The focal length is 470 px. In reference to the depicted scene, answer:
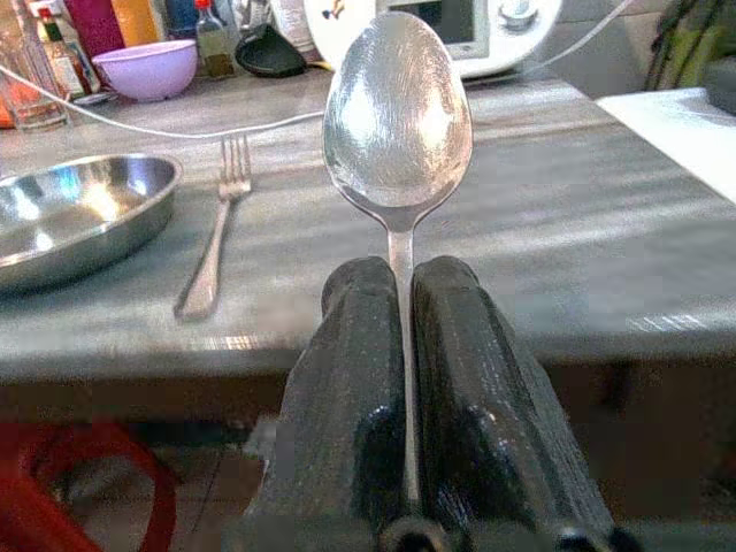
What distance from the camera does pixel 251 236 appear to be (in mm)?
277

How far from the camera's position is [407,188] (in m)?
0.120

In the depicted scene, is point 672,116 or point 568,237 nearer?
point 568,237

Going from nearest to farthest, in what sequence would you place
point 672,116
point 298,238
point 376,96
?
point 376,96 < point 298,238 < point 672,116

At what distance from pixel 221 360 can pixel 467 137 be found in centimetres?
13.9

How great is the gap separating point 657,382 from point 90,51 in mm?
864

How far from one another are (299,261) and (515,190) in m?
0.140

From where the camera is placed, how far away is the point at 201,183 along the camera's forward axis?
356 millimetres

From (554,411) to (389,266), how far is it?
6.1 centimetres

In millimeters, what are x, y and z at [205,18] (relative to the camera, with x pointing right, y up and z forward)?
(-250, 384, 715)

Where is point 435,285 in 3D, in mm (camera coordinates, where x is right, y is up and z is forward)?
(13, -3, 90)

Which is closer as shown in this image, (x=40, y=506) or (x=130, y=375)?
(x=130, y=375)

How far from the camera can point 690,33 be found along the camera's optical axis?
2.112ft

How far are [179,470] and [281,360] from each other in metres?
0.966

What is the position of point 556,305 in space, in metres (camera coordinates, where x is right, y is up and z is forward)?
(0.077, -0.015, 0.193)

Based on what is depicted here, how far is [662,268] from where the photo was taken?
0.671ft

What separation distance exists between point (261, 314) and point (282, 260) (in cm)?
4.5

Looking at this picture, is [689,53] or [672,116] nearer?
[672,116]

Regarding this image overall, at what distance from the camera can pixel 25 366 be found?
0.213m

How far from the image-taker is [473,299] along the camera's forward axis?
77 mm

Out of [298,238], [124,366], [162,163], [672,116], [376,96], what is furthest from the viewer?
[672,116]

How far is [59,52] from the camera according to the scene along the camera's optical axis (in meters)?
0.670

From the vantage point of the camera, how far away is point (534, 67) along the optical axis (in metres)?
0.506
